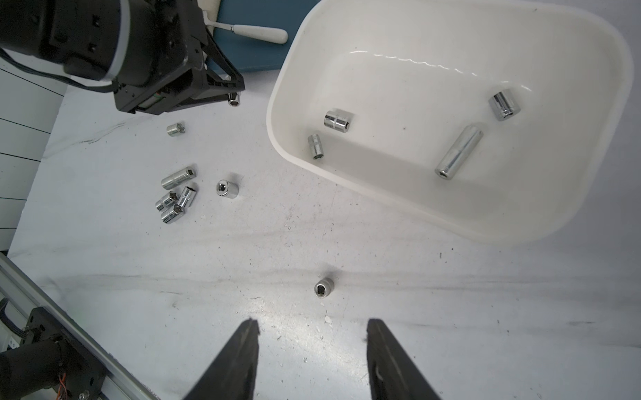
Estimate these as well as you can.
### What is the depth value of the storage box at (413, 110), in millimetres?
Around 249 millimetres

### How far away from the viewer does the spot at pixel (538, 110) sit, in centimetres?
Around 21.7 centimetres

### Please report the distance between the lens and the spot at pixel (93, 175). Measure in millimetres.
Around 395 millimetres

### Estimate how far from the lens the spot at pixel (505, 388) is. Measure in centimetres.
Around 20.0 centimetres

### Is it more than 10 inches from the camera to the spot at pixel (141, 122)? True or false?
True

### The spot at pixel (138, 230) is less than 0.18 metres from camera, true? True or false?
False

